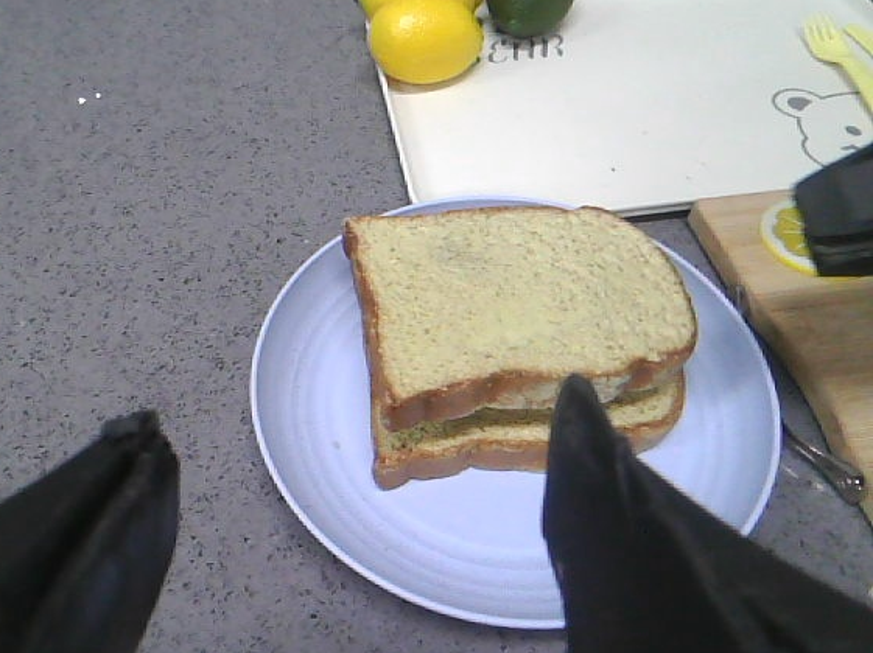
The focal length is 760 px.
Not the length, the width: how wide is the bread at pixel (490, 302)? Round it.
~6 inches

